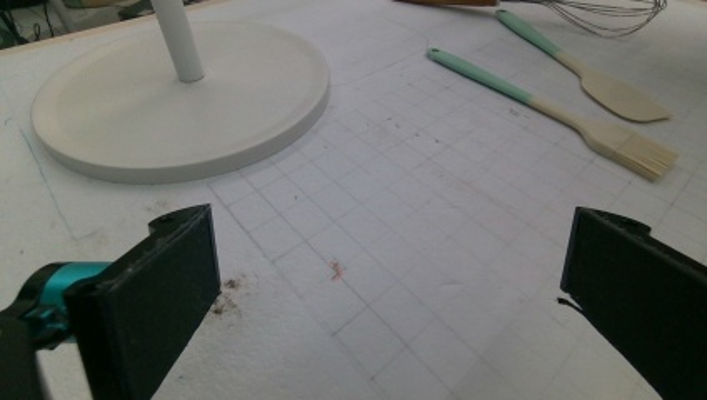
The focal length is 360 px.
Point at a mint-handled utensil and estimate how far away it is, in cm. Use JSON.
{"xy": [629, 149], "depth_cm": 23.3}
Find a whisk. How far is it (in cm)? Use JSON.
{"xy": [609, 19], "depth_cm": 40.2}
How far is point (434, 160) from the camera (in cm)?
23.2
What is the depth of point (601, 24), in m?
0.391
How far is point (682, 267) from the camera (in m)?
0.065
